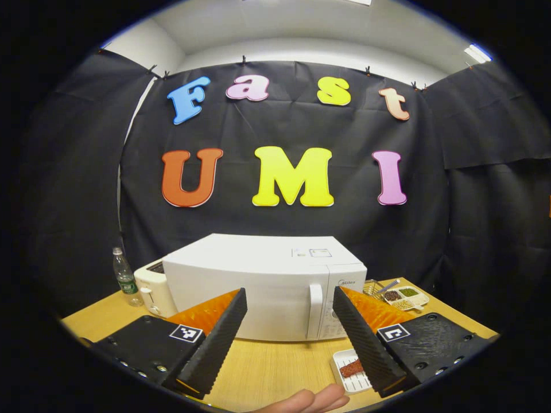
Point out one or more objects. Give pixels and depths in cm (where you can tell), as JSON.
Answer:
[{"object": "tabletop", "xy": [273, 367]}, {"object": "food tray", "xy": [352, 385]}, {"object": "microwave oven", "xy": [250, 287], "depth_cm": 27.9}]

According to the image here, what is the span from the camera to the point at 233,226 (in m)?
0.719

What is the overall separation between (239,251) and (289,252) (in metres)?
0.110

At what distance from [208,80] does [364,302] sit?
3.850 feet

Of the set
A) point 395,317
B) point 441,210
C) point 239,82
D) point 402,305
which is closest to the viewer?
point 395,317

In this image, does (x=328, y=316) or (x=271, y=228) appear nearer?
(x=328, y=316)

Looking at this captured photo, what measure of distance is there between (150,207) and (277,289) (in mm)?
711

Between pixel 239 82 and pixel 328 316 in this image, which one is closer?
pixel 328 316

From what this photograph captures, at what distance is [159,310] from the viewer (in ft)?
1.064

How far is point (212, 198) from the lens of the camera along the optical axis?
0.721 m

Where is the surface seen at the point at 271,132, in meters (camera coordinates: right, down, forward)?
(-0.022, -0.365, 0.743)

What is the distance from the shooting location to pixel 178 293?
291 millimetres

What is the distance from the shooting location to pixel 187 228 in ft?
2.315

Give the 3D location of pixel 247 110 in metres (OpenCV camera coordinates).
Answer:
(-0.139, -0.505, 0.740)

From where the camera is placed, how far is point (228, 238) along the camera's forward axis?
0.519 m

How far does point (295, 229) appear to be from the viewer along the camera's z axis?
28.40 inches

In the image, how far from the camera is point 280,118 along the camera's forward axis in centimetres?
74.5

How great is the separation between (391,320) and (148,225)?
882mm
